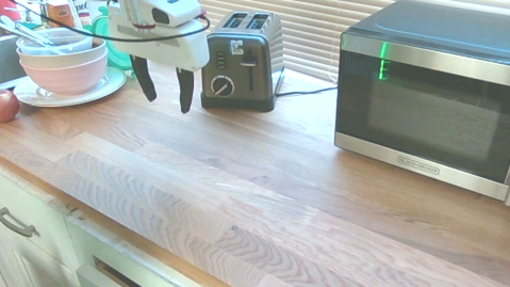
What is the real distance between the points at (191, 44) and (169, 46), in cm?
5.2
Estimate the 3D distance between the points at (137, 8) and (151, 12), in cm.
2.3
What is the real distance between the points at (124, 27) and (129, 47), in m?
0.036
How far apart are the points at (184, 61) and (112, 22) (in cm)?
15.9
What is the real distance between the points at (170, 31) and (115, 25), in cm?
13.2
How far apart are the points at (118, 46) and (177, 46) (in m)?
0.147
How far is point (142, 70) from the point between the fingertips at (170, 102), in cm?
7.6
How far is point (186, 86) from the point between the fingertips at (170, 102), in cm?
7.6
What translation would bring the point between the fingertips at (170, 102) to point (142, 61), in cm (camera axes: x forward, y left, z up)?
-3.5, 4.1, 7.2
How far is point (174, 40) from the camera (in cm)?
68.1
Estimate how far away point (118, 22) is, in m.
0.728
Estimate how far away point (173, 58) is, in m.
0.700
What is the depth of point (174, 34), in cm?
67.5
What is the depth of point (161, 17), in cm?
64.5
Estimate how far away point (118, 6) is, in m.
0.724
